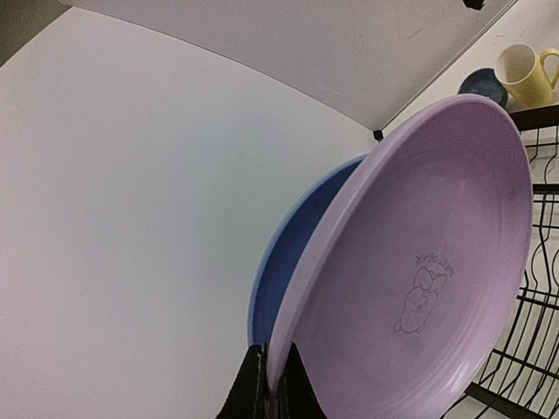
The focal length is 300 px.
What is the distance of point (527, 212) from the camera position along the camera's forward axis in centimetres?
13.4

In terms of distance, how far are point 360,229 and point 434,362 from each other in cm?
11.8

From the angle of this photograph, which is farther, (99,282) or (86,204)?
(86,204)

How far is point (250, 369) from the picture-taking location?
0.074 meters

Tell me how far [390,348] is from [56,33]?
0.792 metres

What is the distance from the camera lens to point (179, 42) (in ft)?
2.079

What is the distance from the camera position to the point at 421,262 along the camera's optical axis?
128 mm

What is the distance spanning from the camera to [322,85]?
0.726 metres

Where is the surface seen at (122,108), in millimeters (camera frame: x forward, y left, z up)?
(470, 267, 172)

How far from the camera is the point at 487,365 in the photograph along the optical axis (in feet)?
0.993

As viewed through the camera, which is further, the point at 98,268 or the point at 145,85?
the point at 145,85

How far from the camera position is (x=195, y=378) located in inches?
12.60

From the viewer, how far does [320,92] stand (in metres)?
0.743

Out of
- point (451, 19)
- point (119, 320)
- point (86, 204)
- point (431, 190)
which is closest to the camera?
point (431, 190)

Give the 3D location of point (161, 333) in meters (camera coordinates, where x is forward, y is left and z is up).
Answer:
(0.332, 0.139, -0.162)

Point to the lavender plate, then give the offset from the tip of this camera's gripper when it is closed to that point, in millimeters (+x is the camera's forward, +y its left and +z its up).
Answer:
[410, 262], offset (33, -65, 26)

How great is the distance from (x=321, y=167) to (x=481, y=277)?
496mm

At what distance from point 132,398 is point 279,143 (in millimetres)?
517
